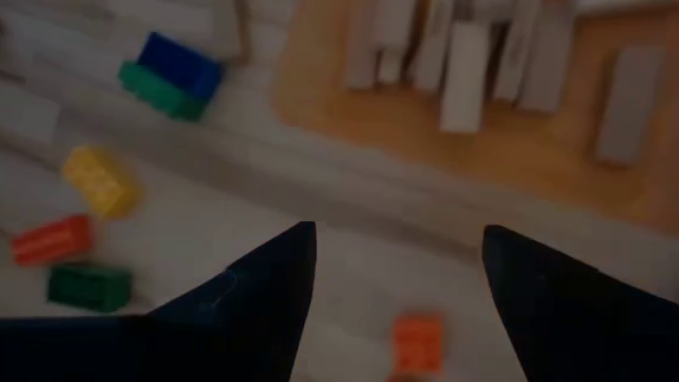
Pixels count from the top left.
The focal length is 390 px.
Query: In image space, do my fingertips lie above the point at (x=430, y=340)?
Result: yep
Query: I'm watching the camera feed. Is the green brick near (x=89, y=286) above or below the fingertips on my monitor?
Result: below
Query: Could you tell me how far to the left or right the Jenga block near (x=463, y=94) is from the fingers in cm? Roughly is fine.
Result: right: 5 cm
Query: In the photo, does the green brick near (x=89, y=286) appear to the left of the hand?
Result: yep
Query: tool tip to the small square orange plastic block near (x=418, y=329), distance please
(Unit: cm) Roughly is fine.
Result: 18 cm
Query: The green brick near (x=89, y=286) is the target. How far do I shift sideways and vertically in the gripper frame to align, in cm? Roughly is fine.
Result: left: 25 cm, then down: 15 cm
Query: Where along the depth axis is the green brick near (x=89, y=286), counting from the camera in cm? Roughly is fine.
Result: 32 cm
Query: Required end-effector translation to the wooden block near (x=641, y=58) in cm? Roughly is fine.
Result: right: 16 cm, then up: 4 cm, then forward: 15 cm
